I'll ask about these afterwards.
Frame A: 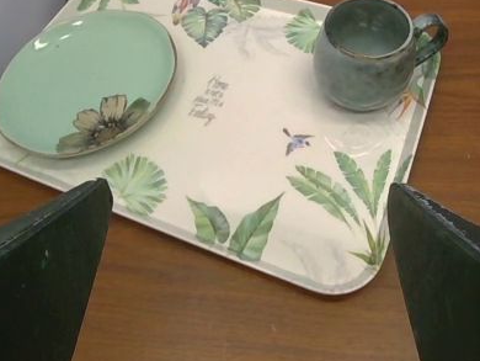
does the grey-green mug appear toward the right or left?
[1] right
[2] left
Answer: [1] right
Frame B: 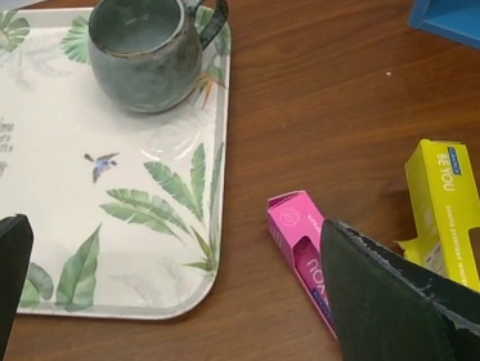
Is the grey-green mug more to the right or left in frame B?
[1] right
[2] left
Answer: [2] left
